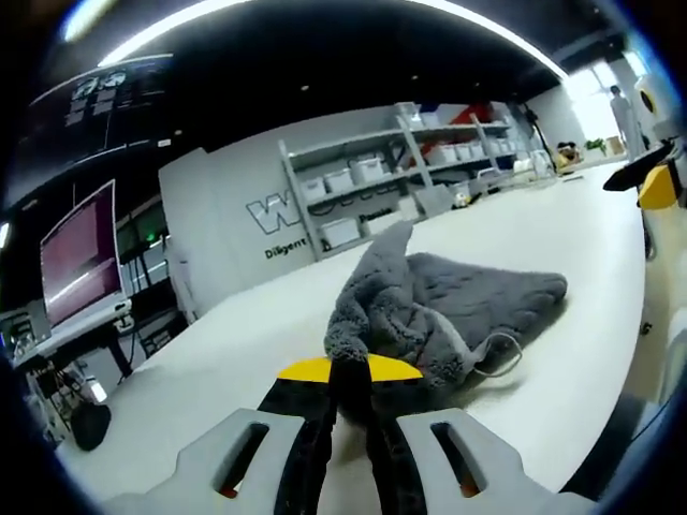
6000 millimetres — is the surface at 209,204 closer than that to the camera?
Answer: yes
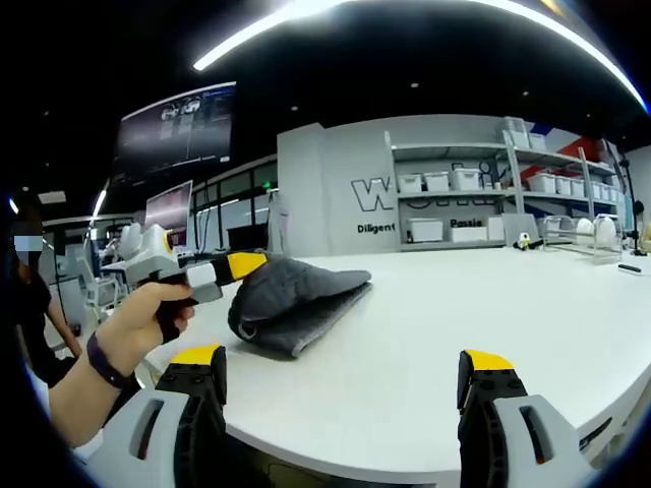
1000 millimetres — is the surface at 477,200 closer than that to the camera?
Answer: no
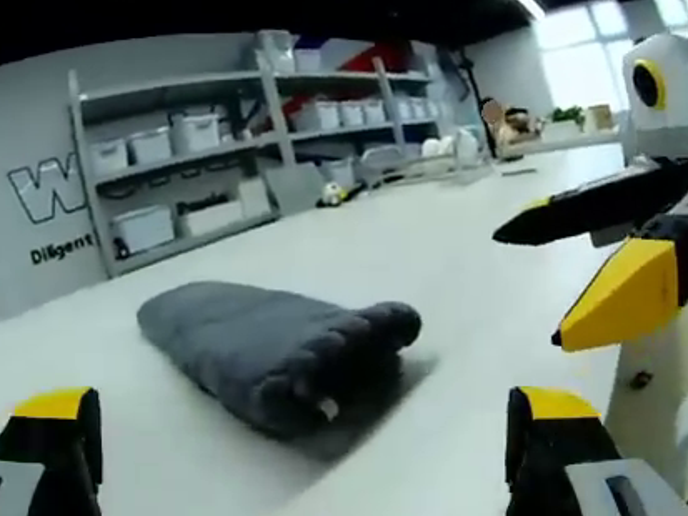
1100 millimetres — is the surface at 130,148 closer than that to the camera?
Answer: no
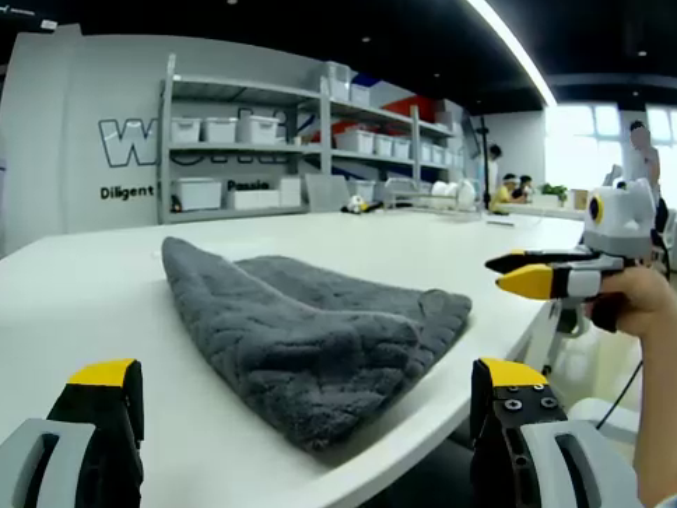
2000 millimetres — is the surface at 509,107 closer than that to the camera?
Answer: no
